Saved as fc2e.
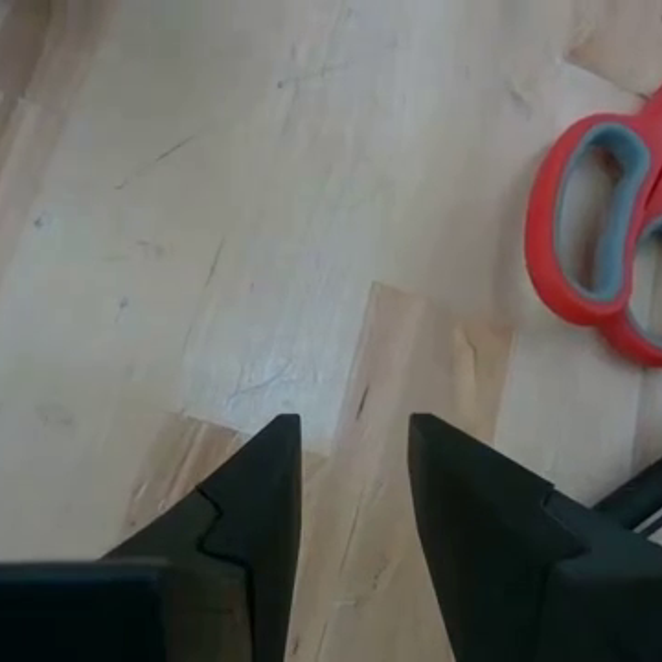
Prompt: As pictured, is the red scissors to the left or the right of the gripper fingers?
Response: right

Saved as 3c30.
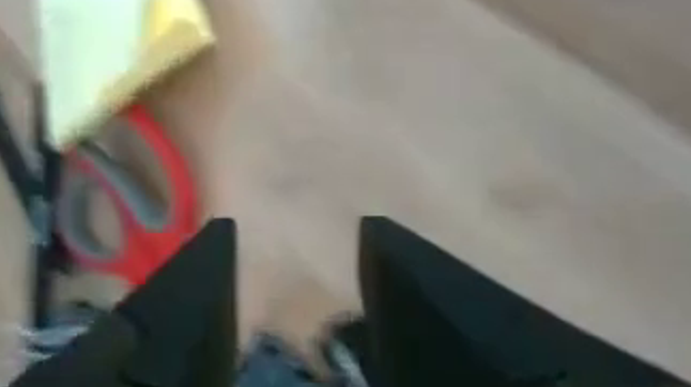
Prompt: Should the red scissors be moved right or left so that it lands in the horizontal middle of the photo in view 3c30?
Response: right

